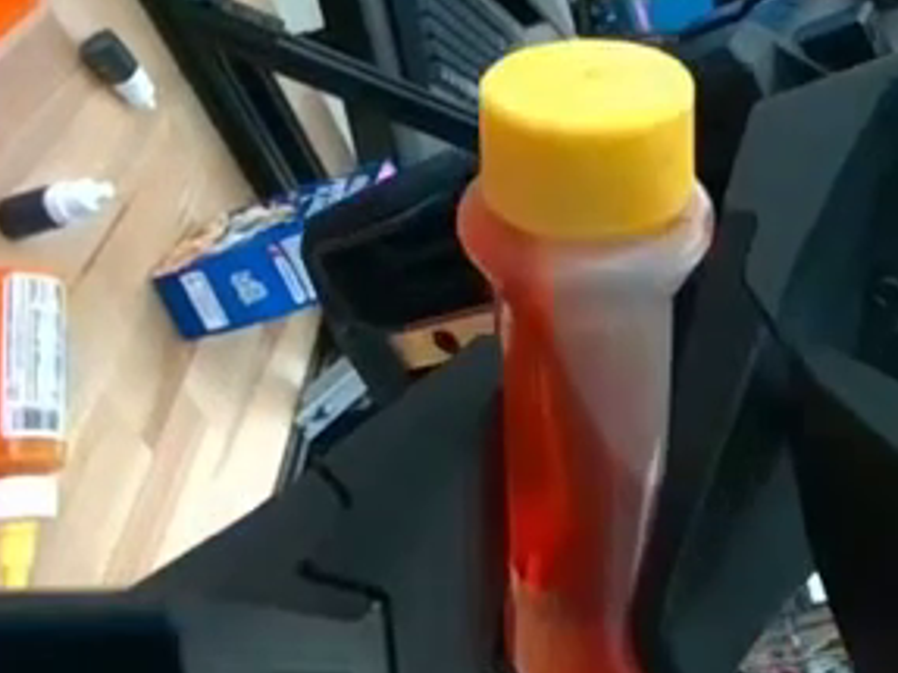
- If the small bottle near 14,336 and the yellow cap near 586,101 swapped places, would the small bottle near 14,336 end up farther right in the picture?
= yes
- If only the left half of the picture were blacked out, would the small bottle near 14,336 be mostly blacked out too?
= yes
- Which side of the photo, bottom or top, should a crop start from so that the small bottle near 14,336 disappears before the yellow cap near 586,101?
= bottom
